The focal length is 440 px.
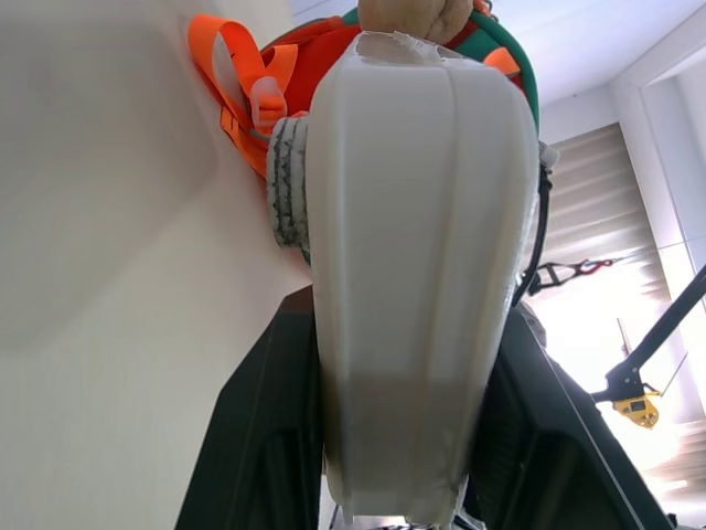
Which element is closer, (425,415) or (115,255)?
(425,415)

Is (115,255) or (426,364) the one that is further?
(115,255)

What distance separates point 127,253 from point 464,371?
148mm

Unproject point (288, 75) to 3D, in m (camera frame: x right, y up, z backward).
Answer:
(-0.048, 0.143, -0.324)

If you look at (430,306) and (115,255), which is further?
(115,255)

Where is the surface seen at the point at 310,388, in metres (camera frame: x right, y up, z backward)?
(-0.006, -0.016, -0.058)

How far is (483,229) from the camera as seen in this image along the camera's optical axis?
0.055 metres

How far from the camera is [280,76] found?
32.0 cm

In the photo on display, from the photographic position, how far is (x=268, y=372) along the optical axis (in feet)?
0.197

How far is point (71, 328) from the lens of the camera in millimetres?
137

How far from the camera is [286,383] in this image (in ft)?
0.191

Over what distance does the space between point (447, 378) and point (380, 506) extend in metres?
0.029

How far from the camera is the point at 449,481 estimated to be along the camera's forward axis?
69 millimetres

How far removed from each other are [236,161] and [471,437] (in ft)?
0.755

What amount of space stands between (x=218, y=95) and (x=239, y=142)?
30 millimetres

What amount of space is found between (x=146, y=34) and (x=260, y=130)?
0.290 feet

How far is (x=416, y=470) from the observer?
0.069 metres

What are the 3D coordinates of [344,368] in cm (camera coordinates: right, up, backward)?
(-0.1, -1.4, -6.0)

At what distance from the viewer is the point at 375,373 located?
6.0cm

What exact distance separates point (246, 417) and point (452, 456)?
33mm

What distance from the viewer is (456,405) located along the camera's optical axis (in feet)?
0.204
